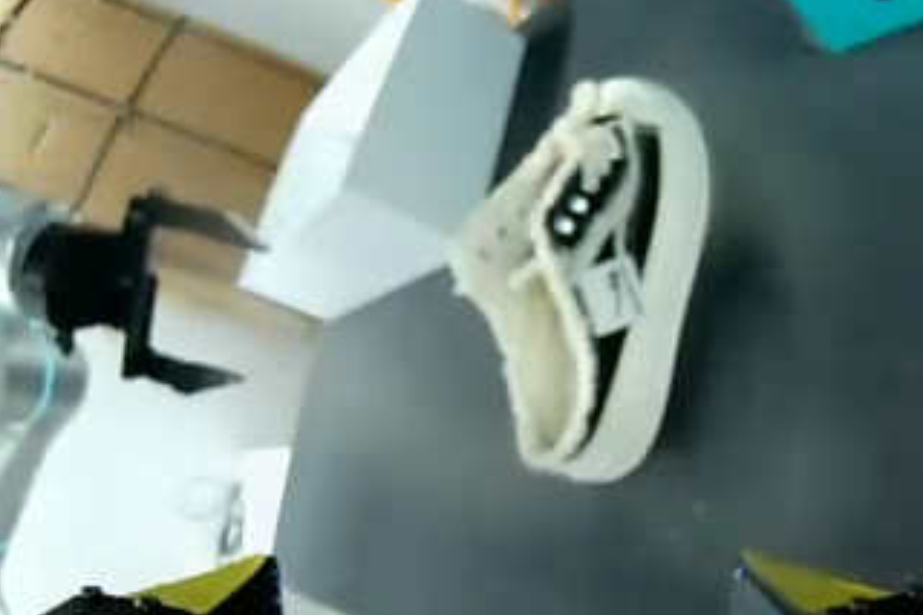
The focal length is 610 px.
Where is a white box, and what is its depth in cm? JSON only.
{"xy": [387, 160], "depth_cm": 51.4}
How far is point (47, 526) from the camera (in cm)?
118.3
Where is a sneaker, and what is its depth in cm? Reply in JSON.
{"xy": [575, 258], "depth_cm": 30.7}
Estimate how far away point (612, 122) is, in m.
0.349
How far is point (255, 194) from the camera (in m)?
1.527
